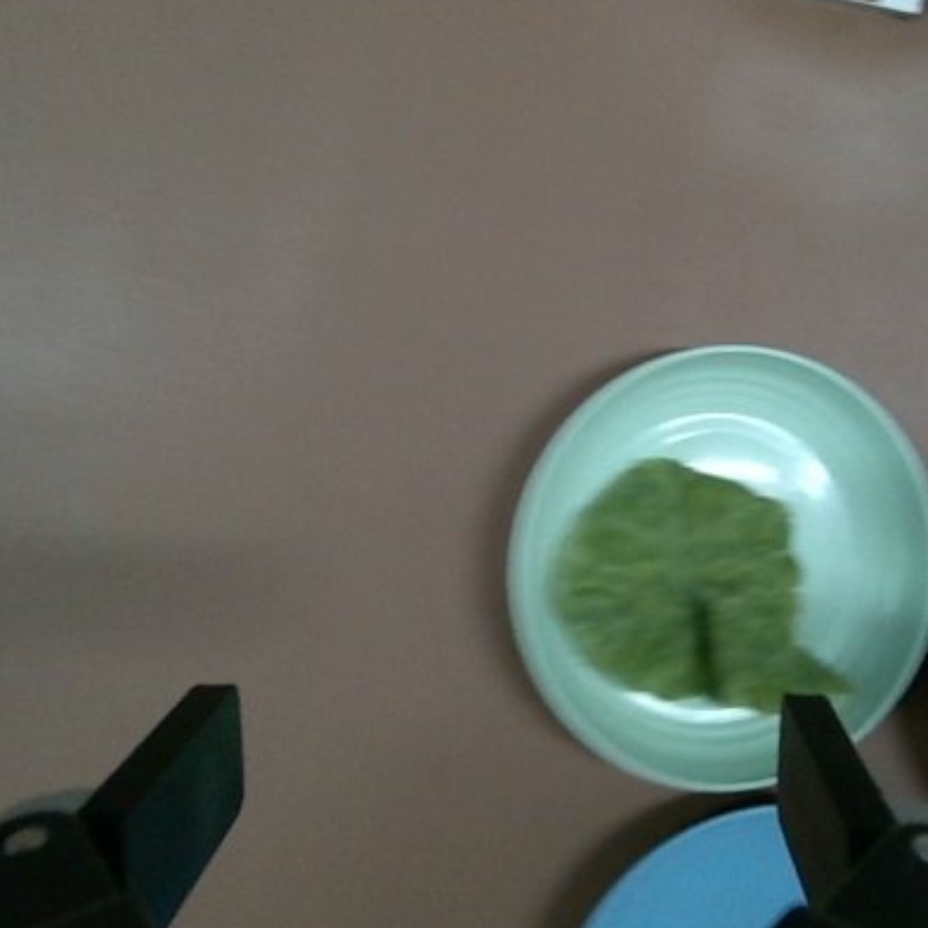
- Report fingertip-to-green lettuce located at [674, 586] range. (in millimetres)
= 265
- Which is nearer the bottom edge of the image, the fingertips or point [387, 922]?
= point [387, 922]
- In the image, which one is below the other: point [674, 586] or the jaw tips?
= the jaw tips
